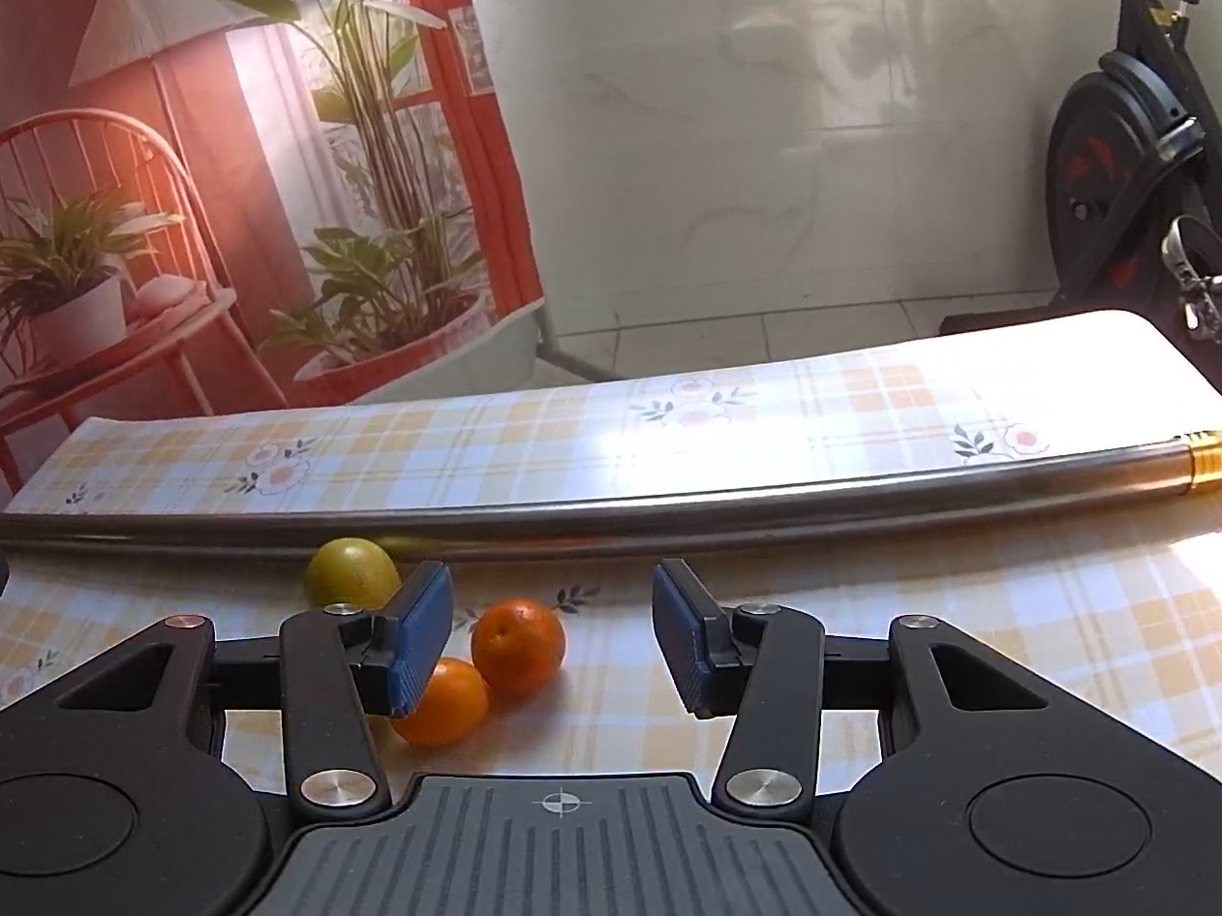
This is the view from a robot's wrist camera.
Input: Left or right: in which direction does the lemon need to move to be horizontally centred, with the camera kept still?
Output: Right.
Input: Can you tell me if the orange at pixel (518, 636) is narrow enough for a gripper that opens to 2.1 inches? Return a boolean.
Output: True
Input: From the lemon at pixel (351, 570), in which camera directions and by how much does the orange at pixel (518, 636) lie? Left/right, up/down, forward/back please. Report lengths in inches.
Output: Right: 3.0 inches, down: 0.6 inches and back: 1.5 inches.
